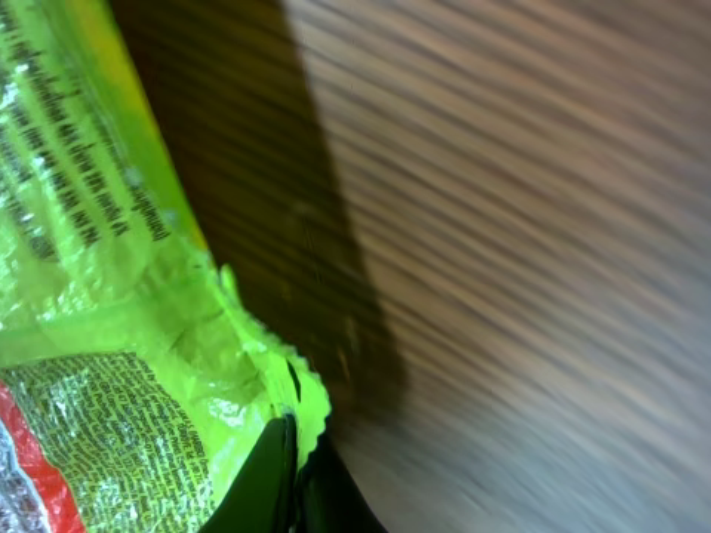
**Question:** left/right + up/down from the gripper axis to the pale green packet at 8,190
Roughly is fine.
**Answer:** 5 centimeters left, 5 centimeters up.

